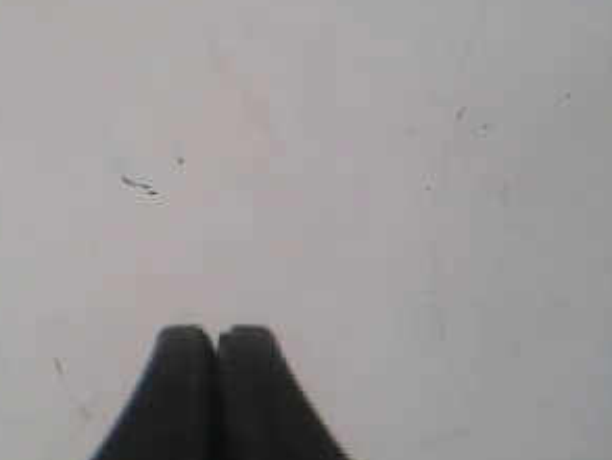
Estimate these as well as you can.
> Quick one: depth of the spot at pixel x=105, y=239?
12.1 inches
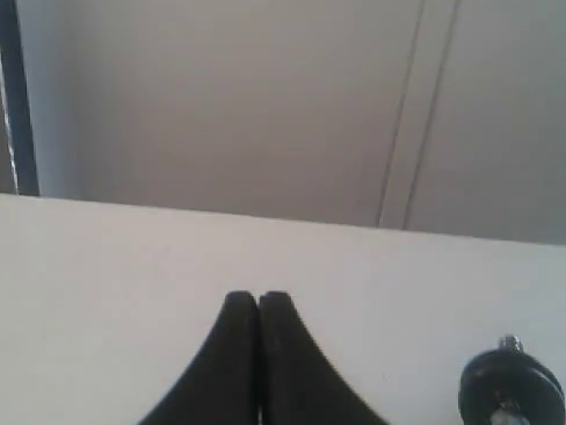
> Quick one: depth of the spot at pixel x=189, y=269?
30.4 inches
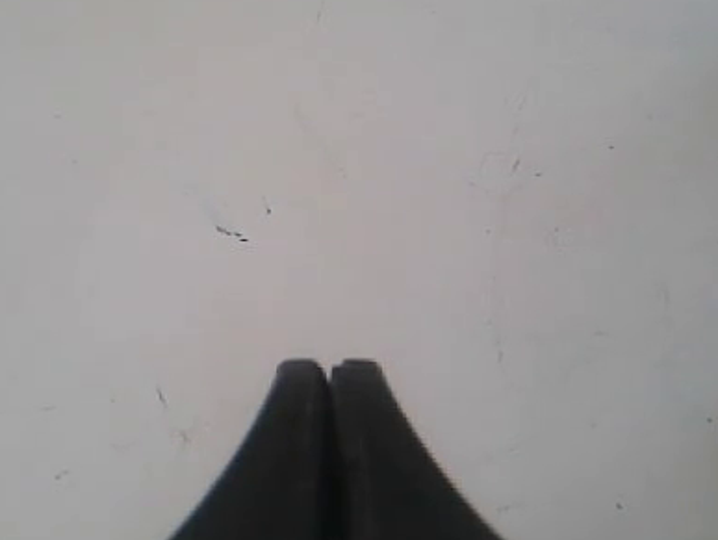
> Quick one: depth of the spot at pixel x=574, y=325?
11.5 inches
